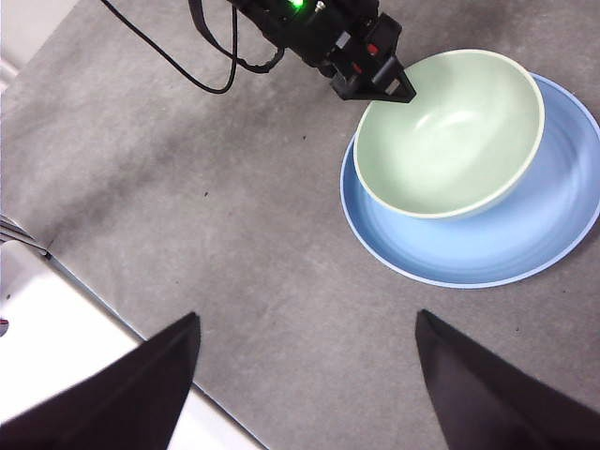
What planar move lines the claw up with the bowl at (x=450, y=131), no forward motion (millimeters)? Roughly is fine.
right by 123mm / up by 14mm
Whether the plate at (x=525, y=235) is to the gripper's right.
yep
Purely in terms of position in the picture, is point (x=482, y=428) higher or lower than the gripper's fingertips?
lower
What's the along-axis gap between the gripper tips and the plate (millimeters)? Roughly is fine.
197mm
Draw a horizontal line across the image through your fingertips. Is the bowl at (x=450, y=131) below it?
nope
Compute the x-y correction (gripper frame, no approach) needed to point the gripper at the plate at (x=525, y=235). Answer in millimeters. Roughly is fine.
right by 167mm / down by 55mm
